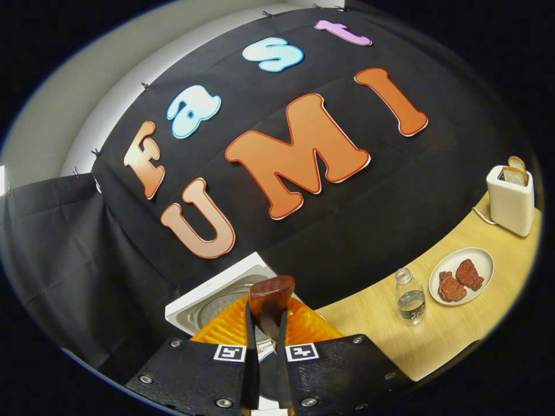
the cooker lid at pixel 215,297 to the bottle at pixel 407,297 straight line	352mm.
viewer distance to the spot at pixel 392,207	526mm.
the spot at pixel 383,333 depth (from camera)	312mm.
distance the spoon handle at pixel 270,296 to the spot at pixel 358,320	517mm.
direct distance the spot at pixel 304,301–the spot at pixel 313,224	383mm.
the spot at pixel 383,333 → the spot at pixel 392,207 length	436mm.
